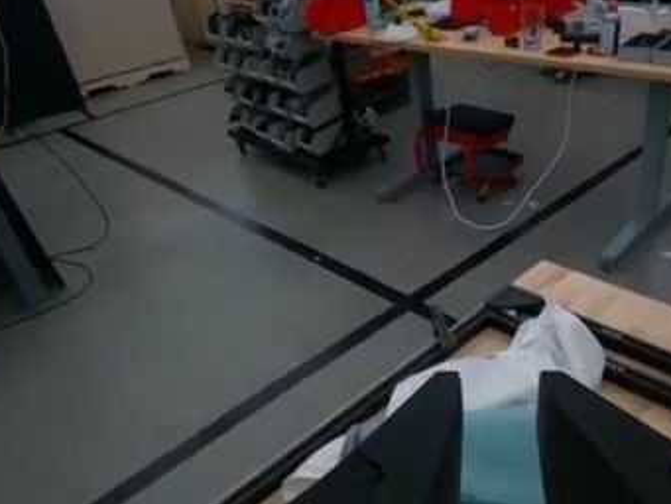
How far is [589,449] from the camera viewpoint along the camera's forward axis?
0.239 ft

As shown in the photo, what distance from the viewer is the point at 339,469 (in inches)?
2.72

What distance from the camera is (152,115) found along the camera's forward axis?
5.171 metres

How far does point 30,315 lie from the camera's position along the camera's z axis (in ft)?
9.436

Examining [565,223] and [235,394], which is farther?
[565,223]

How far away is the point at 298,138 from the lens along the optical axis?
12.141 ft

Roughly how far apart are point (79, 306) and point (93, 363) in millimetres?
462

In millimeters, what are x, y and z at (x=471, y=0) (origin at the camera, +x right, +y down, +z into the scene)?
(611, -1121, 2858)

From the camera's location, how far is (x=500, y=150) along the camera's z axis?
3476 mm

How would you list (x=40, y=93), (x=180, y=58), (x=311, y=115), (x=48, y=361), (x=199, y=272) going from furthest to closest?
1. (x=180, y=58)
2. (x=40, y=93)
3. (x=311, y=115)
4. (x=199, y=272)
5. (x=48, y=361)

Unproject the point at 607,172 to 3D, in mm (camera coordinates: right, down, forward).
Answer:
(1458, -436, 3272)

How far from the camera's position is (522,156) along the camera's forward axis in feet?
11.280

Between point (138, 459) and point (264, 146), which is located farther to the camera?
point (264, 146)

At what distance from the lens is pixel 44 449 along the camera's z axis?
2.153m

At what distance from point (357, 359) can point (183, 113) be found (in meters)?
3.348

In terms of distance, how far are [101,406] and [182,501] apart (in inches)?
22.91

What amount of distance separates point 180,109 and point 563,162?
303.7cm

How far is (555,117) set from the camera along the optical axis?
13.246ft

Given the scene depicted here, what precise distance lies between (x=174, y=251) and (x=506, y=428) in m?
2.894

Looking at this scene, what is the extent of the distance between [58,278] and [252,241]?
2.767 ft

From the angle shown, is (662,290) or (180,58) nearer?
(662,290)

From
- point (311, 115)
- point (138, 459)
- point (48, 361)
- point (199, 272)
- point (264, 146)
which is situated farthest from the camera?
point (264, 146)

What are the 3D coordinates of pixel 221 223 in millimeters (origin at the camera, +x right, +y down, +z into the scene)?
(-560, -139, 3401)
